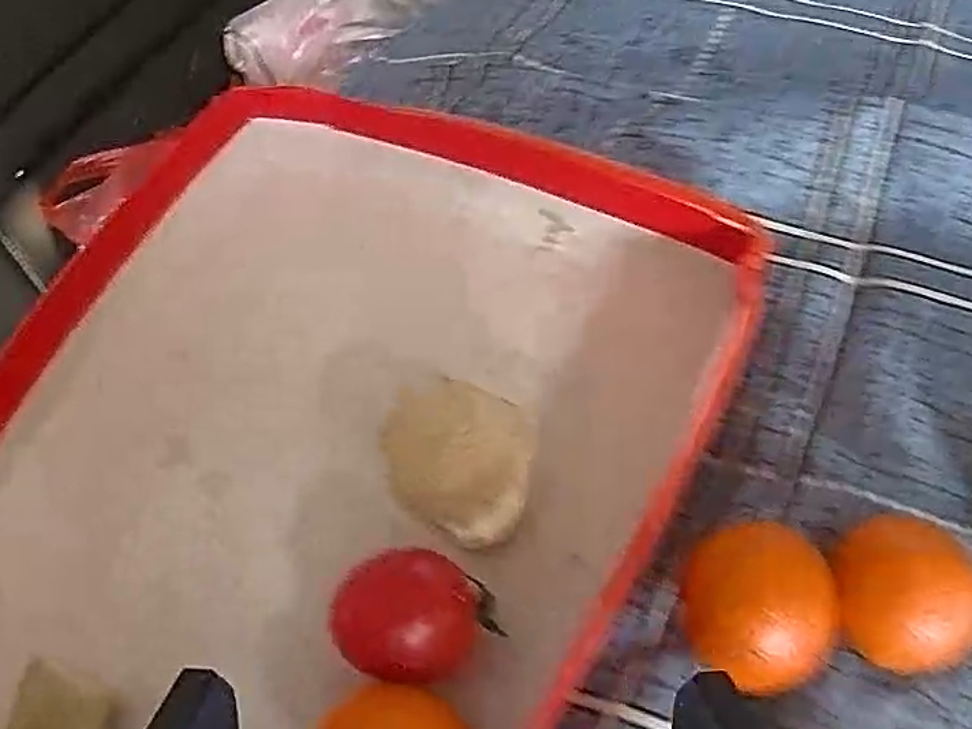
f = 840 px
Suppose the image were accidentally flipped left-to-right. On which side of centre would the blue plaid cloth at pixel [908, 78] then be, left or right? Answer: Left
After flipping this image so left swaps with right, is the blue plaid cloth at pixel [908, 78] on the right or left? Answer: Left
